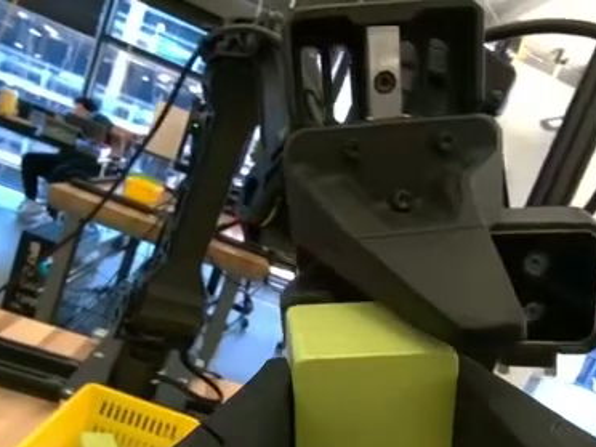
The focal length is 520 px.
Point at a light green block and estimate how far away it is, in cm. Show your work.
Pixel: (375, 374)
Edge pixels: (295, 403), (454, 394)
Span in the image = sqrt((454 - 295)^2 + (403 - 394)^2) = 159 px
Actual span: about 2.8 cm
Distance = focal length * actual span / span in the image = 520 * 2.8 / 159 = 9.2 cm
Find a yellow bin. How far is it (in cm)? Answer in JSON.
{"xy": [146, 426], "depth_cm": 50.1}
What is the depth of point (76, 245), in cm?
177.8
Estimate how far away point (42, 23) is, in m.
3.714
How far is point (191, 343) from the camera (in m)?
0.577
